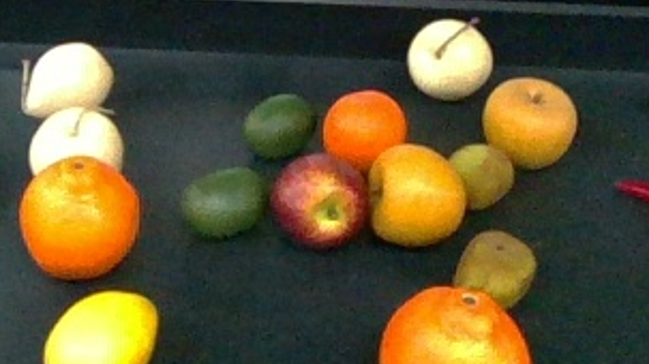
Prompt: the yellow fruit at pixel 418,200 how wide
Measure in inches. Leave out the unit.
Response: 3.1

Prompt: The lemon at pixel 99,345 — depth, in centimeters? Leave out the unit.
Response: 59.5

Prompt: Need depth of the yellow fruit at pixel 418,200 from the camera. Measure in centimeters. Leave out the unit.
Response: 71.1

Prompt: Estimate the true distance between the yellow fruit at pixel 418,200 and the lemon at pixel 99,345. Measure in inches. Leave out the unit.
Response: 11.3

